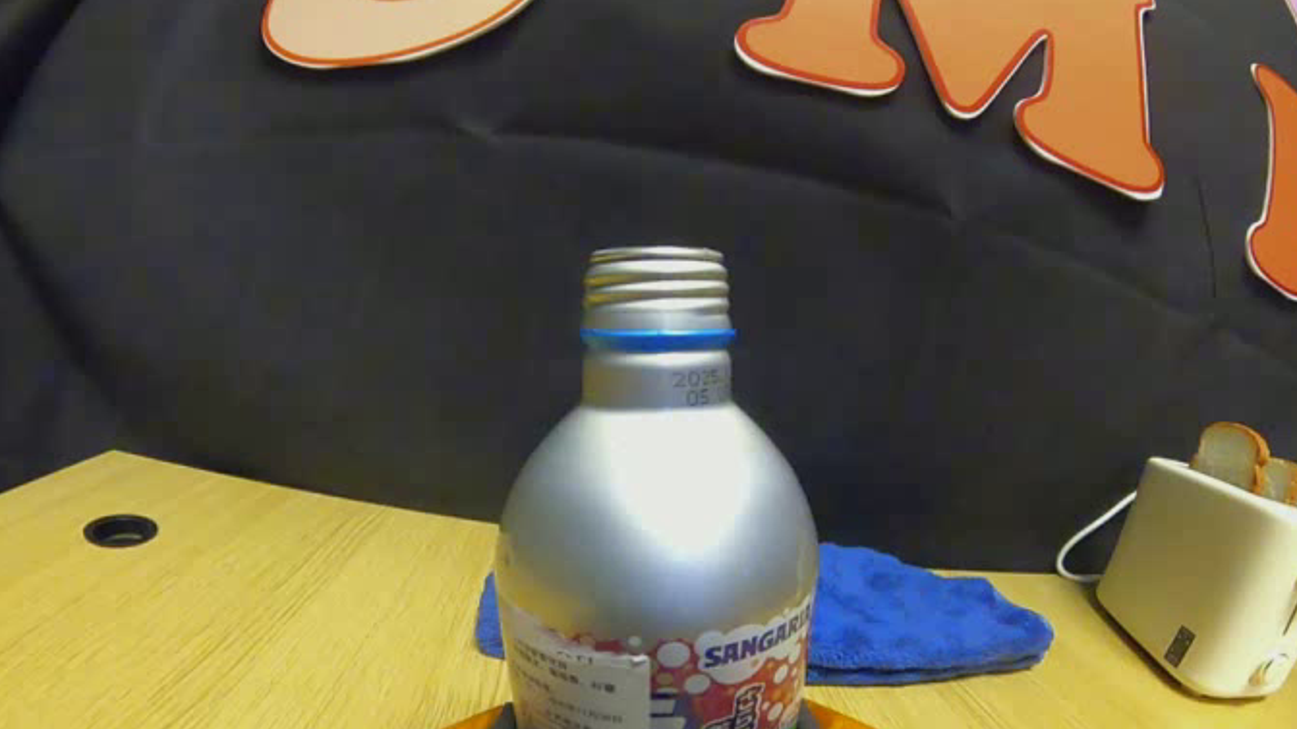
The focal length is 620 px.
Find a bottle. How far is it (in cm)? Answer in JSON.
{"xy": [654, 540], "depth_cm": 9.1}
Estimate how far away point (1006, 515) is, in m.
0.42
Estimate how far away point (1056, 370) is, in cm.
38.2
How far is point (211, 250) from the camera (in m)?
0.33
